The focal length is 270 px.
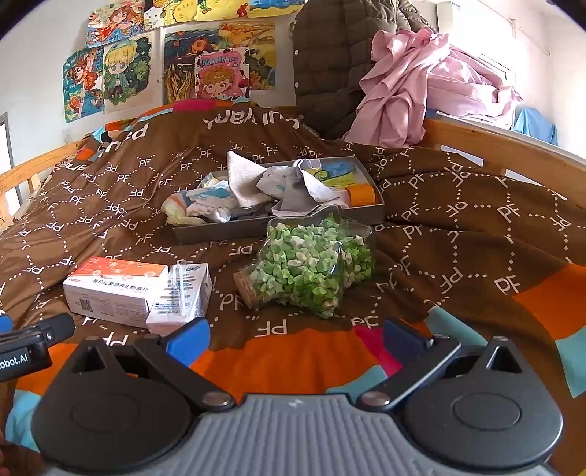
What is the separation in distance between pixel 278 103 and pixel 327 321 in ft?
3.819

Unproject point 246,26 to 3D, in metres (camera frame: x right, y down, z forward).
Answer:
(-0.228, -1.046, 0.901)

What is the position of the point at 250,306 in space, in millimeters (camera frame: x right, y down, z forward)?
(-51, 58, 296)

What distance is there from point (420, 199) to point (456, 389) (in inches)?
14.81

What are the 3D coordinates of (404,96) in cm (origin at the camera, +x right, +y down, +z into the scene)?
(24.2, -35.5, 49.9)

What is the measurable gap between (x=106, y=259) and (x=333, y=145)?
573mm

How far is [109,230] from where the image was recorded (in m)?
0.414

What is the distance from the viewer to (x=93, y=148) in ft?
2.566

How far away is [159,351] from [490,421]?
9.5cm

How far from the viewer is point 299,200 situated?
408 mm

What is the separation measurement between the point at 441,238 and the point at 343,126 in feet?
2.030

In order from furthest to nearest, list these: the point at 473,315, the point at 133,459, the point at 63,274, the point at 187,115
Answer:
the point at 187,115
the point at 63,274
the point at 473,315
the point at 133,459

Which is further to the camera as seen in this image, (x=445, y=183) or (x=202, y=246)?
(x=202, y=246)

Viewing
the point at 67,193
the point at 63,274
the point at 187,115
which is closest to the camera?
the point at 63,274

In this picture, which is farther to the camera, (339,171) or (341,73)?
(341,73)

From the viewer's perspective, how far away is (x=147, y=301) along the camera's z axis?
0.845 feet

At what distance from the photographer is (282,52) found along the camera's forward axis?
100.7cm

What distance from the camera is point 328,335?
0.254 meters

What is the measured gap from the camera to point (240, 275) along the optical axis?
0.302 meters

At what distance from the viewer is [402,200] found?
40.9cm

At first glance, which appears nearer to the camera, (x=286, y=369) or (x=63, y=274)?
(x=286, y=369)

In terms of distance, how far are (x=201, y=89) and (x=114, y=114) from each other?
445mm

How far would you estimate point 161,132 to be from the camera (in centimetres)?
67.8
